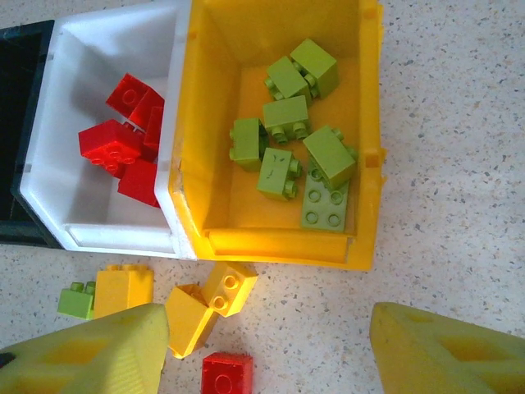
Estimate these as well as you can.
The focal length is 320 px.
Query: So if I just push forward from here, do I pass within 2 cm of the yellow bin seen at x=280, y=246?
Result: No.
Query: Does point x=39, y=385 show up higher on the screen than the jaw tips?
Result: No.
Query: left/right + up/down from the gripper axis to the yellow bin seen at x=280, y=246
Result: Right: 0.9 cm, down: 4.7 cm.
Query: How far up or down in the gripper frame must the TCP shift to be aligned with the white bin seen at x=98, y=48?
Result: Up: 6.8 cm.
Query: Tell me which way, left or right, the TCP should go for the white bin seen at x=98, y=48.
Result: Left.
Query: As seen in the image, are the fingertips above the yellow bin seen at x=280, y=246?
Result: No.
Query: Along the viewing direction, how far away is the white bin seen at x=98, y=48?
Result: 26.9 cm.
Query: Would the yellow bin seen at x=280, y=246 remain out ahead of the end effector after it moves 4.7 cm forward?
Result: Yes.
